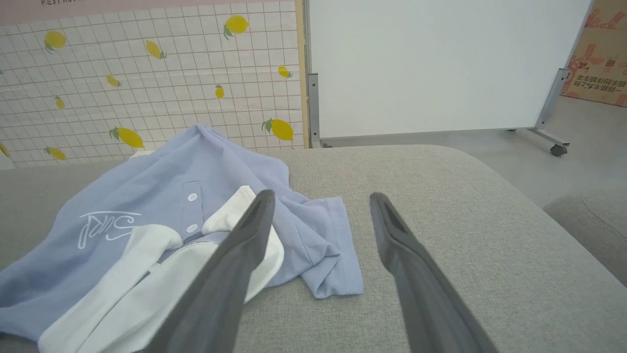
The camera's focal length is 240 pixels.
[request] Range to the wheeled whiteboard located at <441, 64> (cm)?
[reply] 100.4
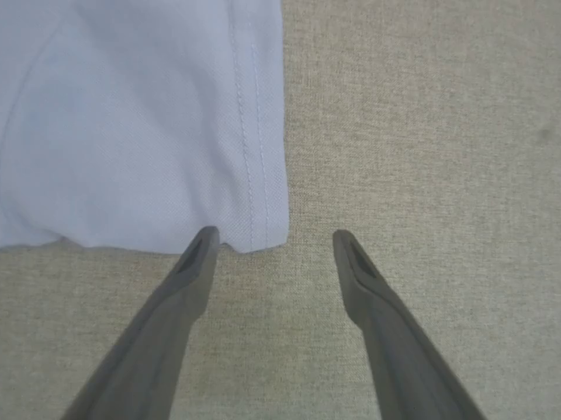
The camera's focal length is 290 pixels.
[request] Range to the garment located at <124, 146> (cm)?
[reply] 11.5
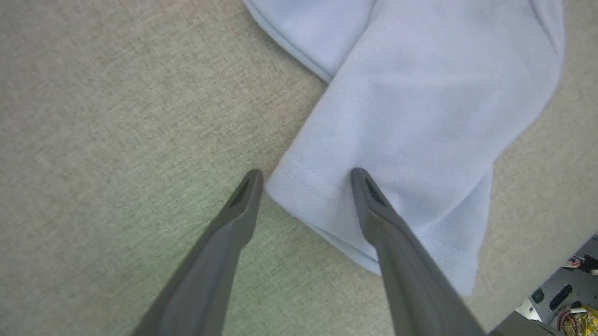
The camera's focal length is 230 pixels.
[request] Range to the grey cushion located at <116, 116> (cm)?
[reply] 9.3
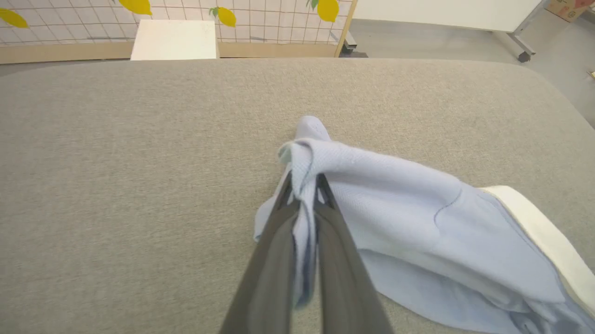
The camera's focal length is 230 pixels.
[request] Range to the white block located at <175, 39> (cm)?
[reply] 65.4
